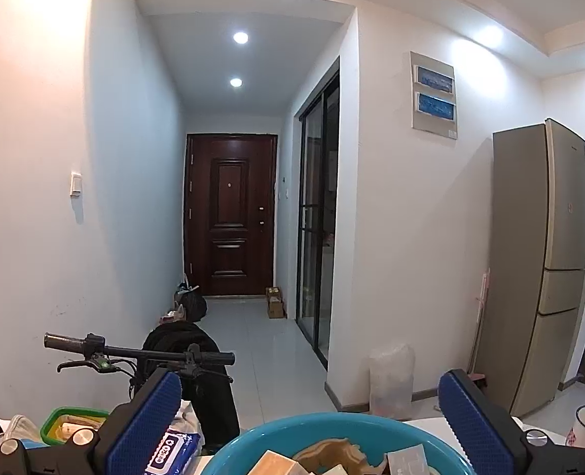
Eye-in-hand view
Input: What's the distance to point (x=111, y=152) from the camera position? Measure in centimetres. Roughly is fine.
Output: 139 centimetres.
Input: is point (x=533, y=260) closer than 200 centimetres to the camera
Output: Yep
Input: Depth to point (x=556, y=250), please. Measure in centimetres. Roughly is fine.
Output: It's roughly 121 centimetres from the lens.
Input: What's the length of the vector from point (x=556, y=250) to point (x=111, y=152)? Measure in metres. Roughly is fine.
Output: 2.38 metres or so.
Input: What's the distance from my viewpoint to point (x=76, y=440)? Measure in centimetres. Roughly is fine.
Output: Looks like 6 centimetres.
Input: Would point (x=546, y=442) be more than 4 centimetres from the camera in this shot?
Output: Yep
